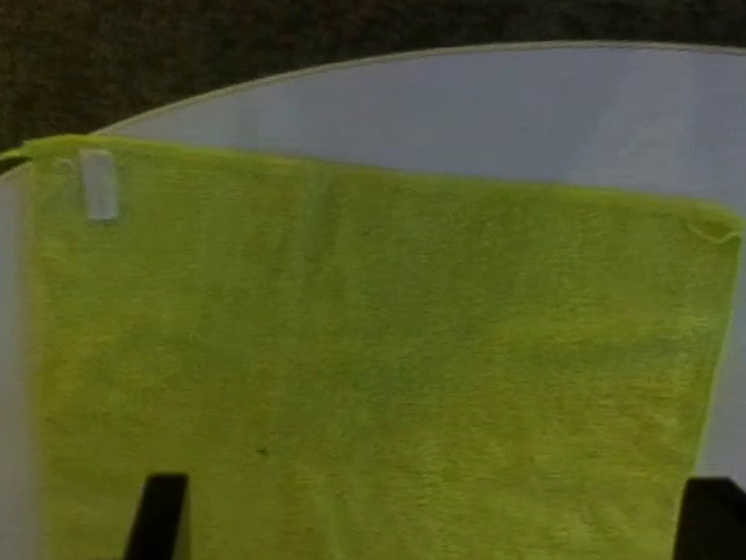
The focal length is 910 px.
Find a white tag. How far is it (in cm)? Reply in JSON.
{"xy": [97, 168], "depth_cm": 49.3}
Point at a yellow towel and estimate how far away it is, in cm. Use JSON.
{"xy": [406, 348], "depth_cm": 48.3}
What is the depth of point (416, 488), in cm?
50.8
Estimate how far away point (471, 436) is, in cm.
48.9
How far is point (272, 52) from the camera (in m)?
1.160
